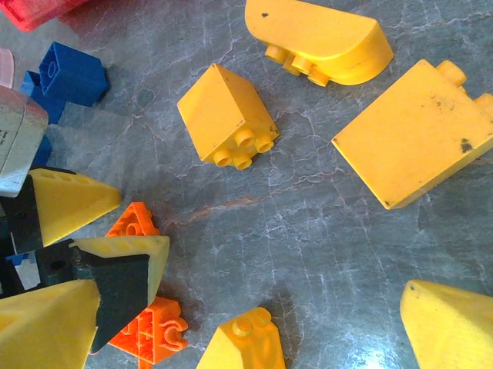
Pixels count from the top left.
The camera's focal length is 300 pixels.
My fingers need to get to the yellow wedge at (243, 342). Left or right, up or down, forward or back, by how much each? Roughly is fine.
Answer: Travel 0 inches left, 2 inches down and 1 inch forward.
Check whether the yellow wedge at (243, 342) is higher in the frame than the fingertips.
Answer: No.
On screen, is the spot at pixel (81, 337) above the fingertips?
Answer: No.
